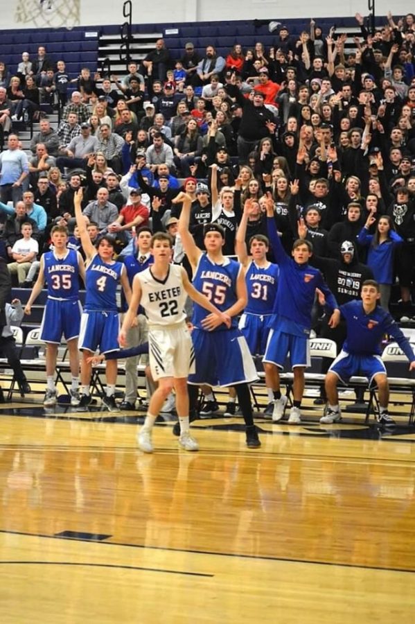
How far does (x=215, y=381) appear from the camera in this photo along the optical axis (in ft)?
31.3

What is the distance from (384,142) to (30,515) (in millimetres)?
11045

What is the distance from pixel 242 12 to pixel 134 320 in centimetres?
1859

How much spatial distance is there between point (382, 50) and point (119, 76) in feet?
26.3

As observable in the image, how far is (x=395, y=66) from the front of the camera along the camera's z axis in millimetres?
19297

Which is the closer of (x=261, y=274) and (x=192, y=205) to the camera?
(x=261, y=274)

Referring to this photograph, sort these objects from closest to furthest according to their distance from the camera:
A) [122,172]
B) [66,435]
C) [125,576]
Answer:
[125,576], [66,435], [122,172]

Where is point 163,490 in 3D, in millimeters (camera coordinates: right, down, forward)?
(-319, 1304, 7457)

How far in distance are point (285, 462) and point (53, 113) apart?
54.4ft

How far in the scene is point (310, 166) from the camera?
585 inches

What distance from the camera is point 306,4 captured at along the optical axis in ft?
83.5

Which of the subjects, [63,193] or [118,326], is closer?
[118,326]

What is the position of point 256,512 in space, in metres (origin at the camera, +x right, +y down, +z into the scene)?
(0.33, 1.35, 6.84)

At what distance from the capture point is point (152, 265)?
918cm

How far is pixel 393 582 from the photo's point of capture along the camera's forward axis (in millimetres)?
5293

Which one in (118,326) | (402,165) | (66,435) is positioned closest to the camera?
(66,435)

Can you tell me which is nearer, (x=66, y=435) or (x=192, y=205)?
(x=66, y=435)

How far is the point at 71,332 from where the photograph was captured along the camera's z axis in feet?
40.1

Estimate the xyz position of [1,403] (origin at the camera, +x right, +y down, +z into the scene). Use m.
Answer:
(-2.50, 1.10, 12.35)

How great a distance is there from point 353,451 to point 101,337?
370 centimetres

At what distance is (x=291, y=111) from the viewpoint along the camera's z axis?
1783cm

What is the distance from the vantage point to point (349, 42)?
23.7 metres

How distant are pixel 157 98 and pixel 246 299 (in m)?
13.0
